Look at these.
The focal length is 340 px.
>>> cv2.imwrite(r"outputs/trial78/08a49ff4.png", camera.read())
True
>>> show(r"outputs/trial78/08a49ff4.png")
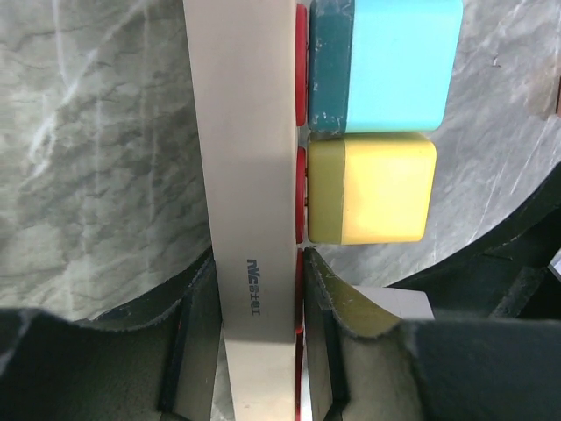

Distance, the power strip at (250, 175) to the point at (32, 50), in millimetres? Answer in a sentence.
Taking depth into account, the power strip at (250, 175) and the point at (32, 50) are 74 mm apart.

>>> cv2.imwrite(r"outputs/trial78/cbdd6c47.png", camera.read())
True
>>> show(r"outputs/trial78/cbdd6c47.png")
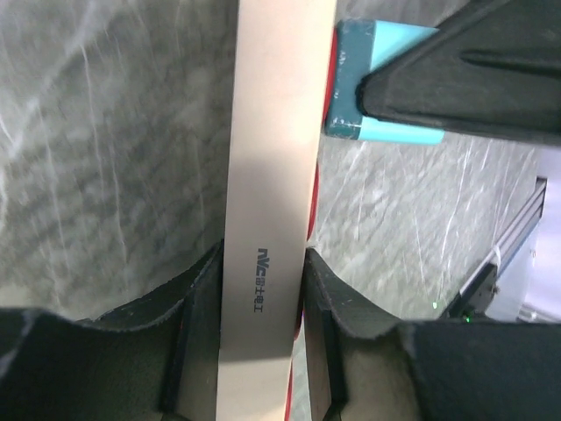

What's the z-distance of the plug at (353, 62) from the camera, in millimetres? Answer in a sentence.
From the viewpoint of this photo, the plug at (353, 62) is 116 mm away.

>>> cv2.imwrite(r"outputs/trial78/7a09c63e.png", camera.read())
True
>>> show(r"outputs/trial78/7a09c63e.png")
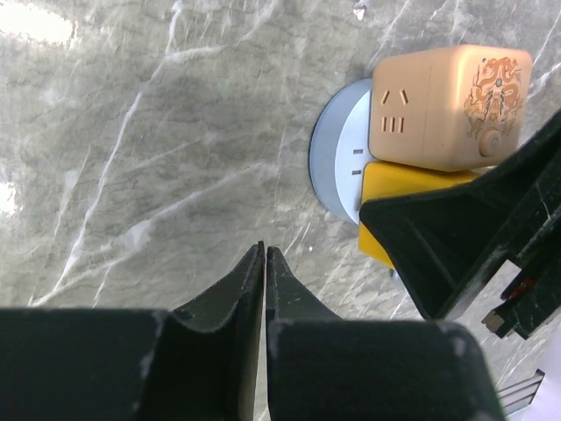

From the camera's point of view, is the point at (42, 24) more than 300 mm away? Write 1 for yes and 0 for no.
0

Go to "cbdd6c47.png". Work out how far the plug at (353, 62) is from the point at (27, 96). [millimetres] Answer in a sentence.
A straight line from the plug at (353, 62) to the point at (27, 96) would be 103 mm long.

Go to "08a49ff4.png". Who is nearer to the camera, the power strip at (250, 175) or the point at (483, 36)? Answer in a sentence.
Measured from the camera, the closer of the power strip at (250, 175) and the point at (483, 36) is the power strip at (250, 175).

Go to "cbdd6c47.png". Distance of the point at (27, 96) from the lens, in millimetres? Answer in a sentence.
The z-distance from the camera to the point at (27, 96) is 102 mm.

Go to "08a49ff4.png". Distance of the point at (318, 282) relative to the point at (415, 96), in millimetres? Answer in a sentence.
The segment joining the point at (415, 96) and the point at (318, 282) has a length of 67 mm.

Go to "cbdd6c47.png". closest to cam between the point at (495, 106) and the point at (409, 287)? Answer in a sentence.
Weighing the point at (495, 106) against the point at (409, 287) for camera distance, the nearer is the point at (495, 106).

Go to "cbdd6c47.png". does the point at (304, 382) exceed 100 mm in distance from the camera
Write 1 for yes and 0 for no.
1

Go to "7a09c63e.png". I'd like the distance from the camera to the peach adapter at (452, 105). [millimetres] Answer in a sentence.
The camera's distance to the peach adapter at (452, 105) comes out to 151 mm.

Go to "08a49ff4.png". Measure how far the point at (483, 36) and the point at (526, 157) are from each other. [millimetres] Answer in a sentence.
The segment joining the point at (483, 36) and the point at (526, 157) has a length of 164 mm.

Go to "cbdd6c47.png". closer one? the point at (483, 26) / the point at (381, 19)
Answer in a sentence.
Of the two, the point at (483, 26) and the point at (381, 19), the one nearest the camera is the point at (483, 26).

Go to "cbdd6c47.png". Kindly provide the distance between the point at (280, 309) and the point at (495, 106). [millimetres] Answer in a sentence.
Measured in 3D, the distance from the point at (280, 309) to the point at (495, 106) is 101 mm.

